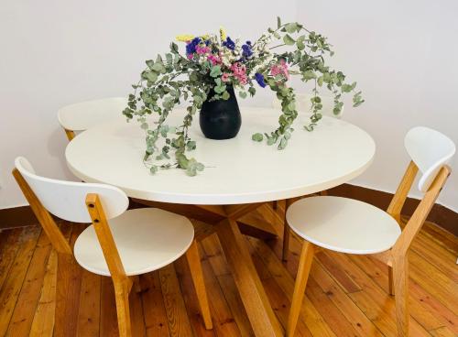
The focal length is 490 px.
[request] Figure out the length of the white tabletop. I need it in metres.
[reply] 1.03 meters.
[request] How far does the black ceramic vase lie from the point of view of this shot (metres)?
[reply] 1.84 meters.
[request] Can u tell how long the chair with white seat at 303,106 is
I need it in metres.
[reply] 0.87 meters.
[request] Can I get the width of the black ceramic vase (metres)?
[reply] 0.16 meters.
[request] How far apart are the chair seat at 137,241 and the chair with white seat at 303,106 in real space, point to point (metres)?
[reply] 1.24 meters.
